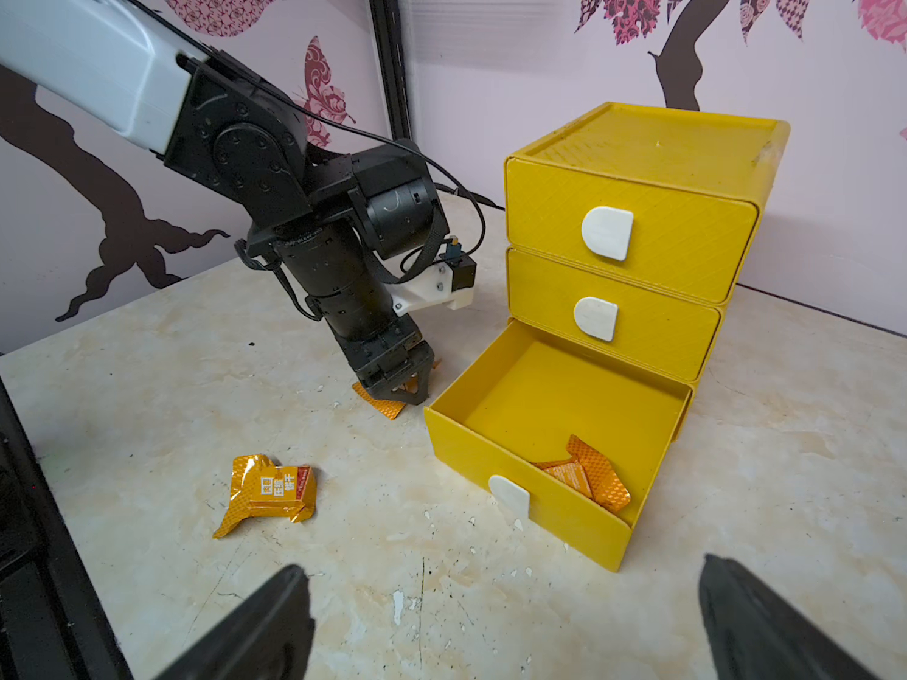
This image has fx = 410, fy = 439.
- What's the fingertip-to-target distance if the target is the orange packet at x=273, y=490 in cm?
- Approximately 32.6 centimetres.
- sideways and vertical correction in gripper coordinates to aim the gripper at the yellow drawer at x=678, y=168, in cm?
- Right by 12.7 centimetres, then up by 6.5 centimetres.
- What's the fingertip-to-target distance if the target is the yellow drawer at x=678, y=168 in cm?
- Approximately 31.2 centimetres.
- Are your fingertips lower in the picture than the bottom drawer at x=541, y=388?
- Yes.
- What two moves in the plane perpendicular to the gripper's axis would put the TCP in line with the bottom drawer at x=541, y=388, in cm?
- Right by 3.2 centimetres, then down by 14.8 centimetres.
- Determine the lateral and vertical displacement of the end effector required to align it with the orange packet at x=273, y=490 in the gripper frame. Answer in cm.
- Left by 20.1 centimetres, then down by 16.5 centimetres.
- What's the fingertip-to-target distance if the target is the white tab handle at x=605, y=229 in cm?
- Approximately 26.3 centimetres.
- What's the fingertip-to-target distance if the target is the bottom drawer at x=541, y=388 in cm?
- Approximately 35.9 centimetres.
